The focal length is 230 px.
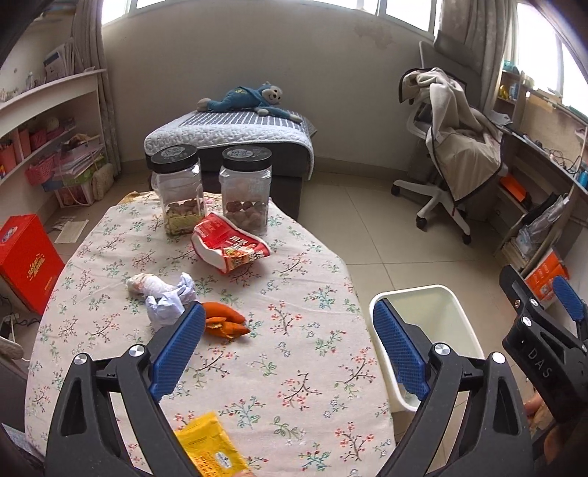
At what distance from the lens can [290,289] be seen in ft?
1.217

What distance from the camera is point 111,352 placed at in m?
0.233

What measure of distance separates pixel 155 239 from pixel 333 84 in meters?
1.151

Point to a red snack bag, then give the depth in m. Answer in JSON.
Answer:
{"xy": [229, 244], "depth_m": 0.380}

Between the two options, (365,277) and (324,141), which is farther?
(324,141)

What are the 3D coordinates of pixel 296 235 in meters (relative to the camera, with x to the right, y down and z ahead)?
(0.016, -0.017, 0.494)

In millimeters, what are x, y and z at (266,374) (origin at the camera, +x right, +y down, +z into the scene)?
(-30, 174, 263)

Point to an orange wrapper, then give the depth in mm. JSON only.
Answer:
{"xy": [224, 323], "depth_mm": 295}

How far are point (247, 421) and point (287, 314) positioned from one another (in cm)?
17.4

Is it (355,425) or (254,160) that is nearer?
(355,425)

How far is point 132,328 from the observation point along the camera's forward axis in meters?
0.274

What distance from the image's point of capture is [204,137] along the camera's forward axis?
1.998ft

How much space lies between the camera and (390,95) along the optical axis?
3.369ft

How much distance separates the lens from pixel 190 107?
39.36 inches

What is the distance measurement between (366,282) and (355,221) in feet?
1.137

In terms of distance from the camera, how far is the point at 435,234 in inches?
39.63

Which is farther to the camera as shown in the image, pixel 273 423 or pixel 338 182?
pixel 338 182

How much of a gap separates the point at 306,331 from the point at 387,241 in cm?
73.2

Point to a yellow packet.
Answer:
(209, 453)

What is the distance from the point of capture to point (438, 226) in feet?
3.499
